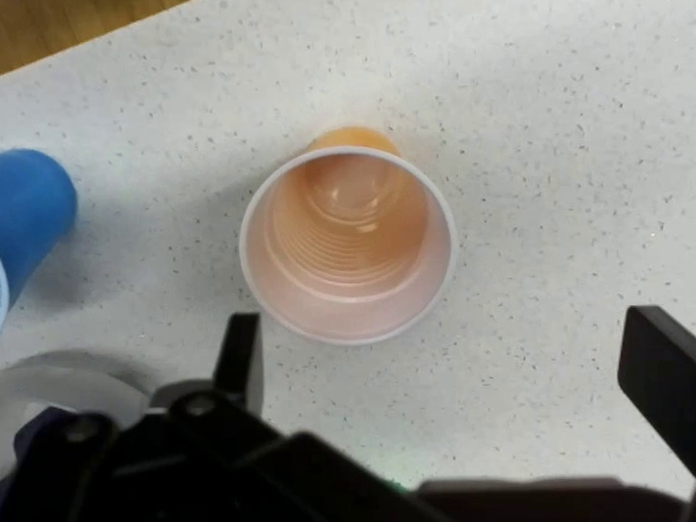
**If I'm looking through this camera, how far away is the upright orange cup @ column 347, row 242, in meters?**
approx. 0.381 m

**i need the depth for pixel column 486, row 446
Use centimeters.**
approx. 46.2 cm

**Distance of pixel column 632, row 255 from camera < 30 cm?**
nope

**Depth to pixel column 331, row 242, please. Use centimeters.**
approx. 37.8 cm

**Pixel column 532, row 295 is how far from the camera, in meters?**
approx. 0.419 m

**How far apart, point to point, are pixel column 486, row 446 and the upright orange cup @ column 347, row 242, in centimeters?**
approx. 18.5 cm

